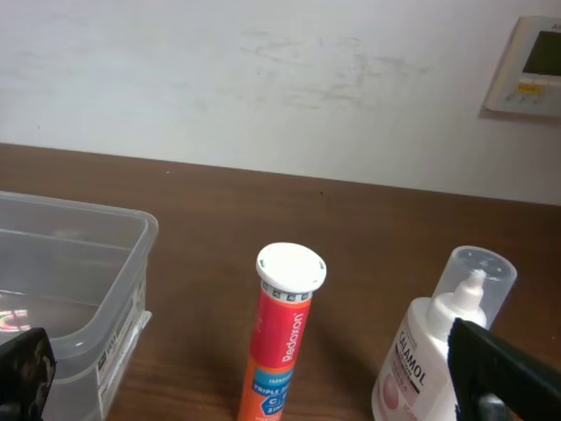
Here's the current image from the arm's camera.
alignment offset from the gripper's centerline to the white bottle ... 10 cm right, 12 cm down
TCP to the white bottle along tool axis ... 8 cm
